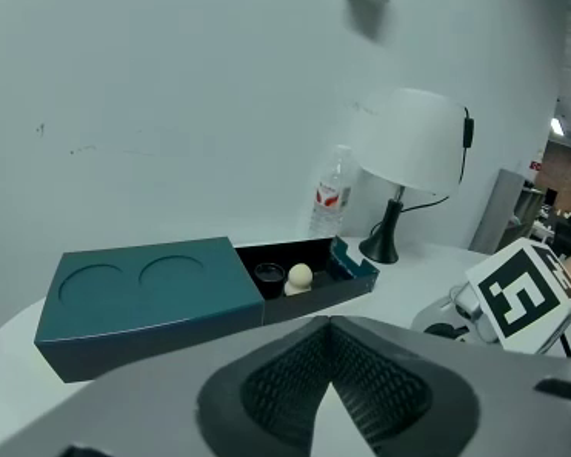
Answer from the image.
Q1. need distance pixel (x=199, y=282) to pixel (x=248, y=79)
Measure in centimetres.
A1. Around 31.6 cm.

Q2. Depth estimate for pixel (x=199, y=282), please. Measure in centimetres.
A2. Around 27.4 cm.

Q3. Need to know if pixel (x=151, y=242) is further from the camera than pixel (x=248, y=79). Yes or no?
A3. Yes.

Q4. How far does the camera sit from pixel (x=137, y=206)? Measure in centimetres.
A4. Around 37.6 cm.

Q5. Pixel (x=331, y=86) — depth? Measure in centimetres.
A5. Around 39.0 cm.

